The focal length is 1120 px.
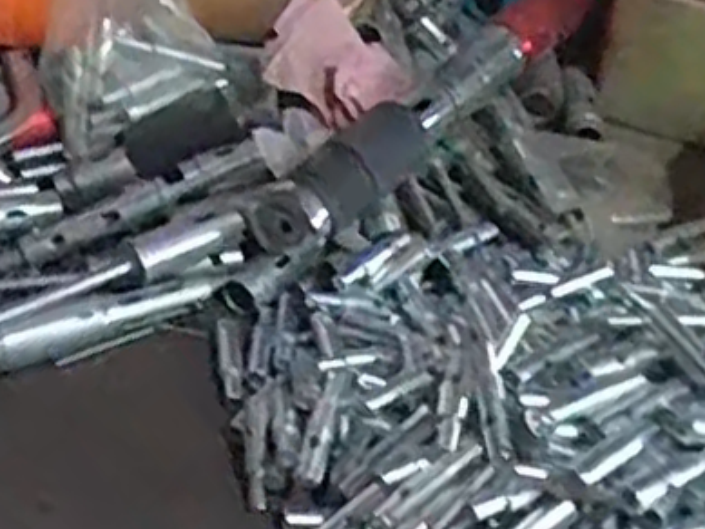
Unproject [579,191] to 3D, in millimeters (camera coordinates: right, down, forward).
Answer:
(128, -42, 643)

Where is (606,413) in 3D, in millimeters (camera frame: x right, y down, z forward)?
(100, 59, 450)

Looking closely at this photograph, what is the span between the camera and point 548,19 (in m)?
0.704

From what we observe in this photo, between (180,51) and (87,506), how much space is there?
277 mm

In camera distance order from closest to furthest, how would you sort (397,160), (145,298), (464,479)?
1. (464,479)
2. (145,298)
3. (397,160)

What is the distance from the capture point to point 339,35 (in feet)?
2.096

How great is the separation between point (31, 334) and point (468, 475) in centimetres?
20.8

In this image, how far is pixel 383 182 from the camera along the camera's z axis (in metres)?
0.598

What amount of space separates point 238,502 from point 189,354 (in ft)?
0.280

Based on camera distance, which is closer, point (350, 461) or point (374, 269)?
point (350, 461)

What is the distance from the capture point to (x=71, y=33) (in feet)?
1.935

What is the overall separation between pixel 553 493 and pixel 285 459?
11.0 centimetres

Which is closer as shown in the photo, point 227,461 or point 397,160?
point 227,461

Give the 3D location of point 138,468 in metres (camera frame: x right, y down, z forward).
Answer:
(-0.092, 0.087, 0.478)

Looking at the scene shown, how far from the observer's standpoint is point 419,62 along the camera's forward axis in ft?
2.280

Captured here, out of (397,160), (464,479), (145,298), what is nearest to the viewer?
(464,479)

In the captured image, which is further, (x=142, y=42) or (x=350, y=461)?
(x=142, y=42)

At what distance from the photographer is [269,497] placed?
0.477 metres

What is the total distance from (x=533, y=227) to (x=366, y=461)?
7.59 inches

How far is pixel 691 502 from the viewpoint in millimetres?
427

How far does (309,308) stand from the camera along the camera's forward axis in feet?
1.793

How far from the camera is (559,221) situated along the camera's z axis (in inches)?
24.22

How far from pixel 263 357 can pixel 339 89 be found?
167mm
